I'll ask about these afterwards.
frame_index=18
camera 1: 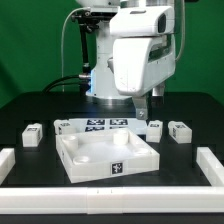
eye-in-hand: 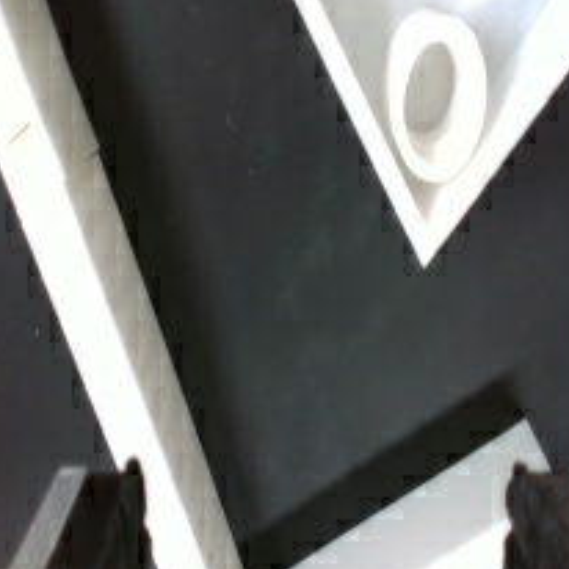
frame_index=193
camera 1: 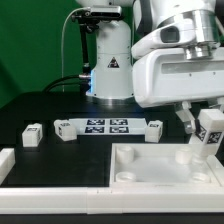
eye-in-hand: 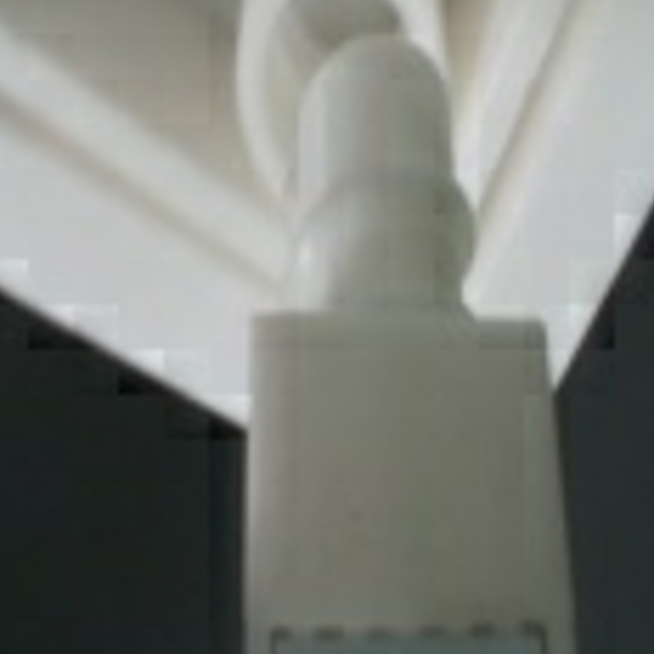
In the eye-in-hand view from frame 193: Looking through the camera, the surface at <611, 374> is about 0.198 m away.
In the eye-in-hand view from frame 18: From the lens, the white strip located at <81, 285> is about 0.172 m away.
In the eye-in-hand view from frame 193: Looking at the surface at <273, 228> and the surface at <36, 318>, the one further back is the surface at <36, 318>.
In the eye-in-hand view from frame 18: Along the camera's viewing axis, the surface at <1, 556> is 0.238 m out.
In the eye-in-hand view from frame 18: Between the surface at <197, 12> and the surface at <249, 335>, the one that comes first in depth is the surface at <197, 12>.
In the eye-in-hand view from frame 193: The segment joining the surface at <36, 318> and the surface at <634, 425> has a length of 0.136 m.
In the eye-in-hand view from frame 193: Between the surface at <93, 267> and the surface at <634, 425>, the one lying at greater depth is the surface at <634, 425>.
